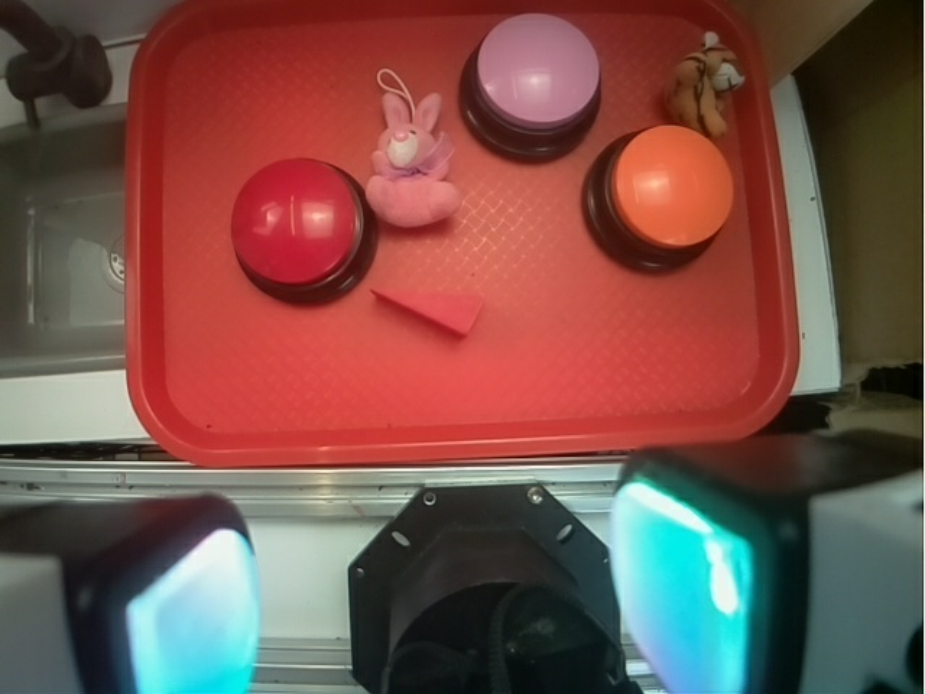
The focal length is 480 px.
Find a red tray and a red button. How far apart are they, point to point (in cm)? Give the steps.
Red tray: at (175, 389), depth ~ 29.9 cm
Red button: at (298, 224), depth ~ 26.8 cm
Difference across the image ~ 13.1 cm
Depth difference = 29.9 - 26.8 = 3.1 cm
Distance = sqrt(difference across the image**2 + depth difference**2) = sqrt(13.1**2 + 3.1**2) = 13.5 cm
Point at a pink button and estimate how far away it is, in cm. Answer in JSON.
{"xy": [538, 73], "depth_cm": 26.6}
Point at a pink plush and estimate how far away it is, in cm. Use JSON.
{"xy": [412, 169], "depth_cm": 27.3}
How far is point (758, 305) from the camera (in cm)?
30.2
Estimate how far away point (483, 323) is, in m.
0.300
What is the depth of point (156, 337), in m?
0.295
